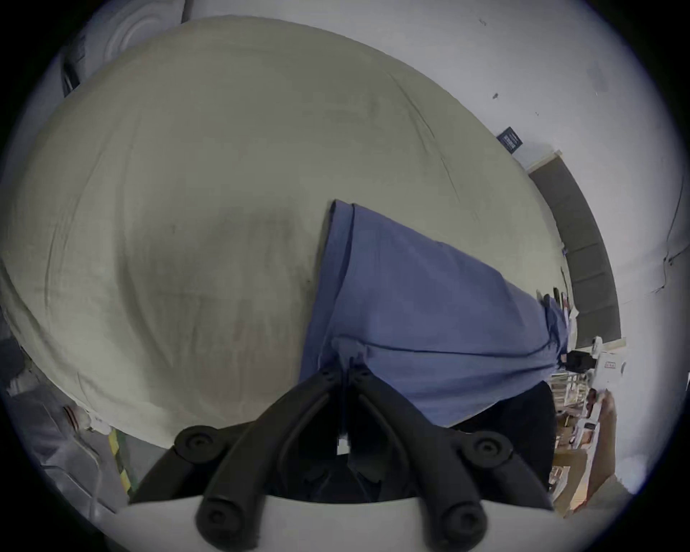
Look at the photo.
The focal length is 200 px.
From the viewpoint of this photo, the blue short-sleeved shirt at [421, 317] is 0.153 m away.
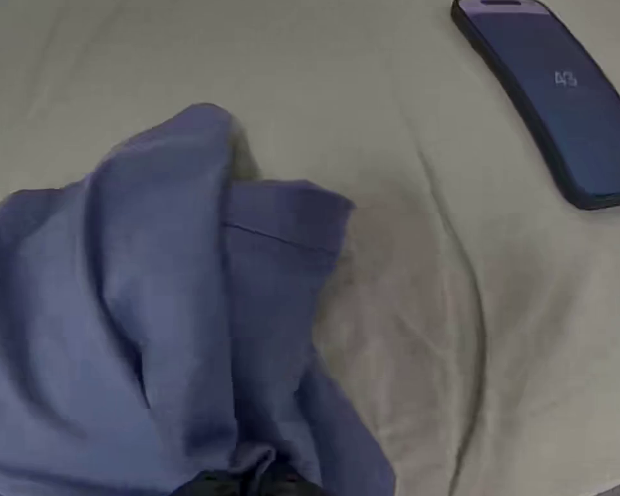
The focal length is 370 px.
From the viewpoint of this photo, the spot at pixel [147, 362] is 0.106 m away.
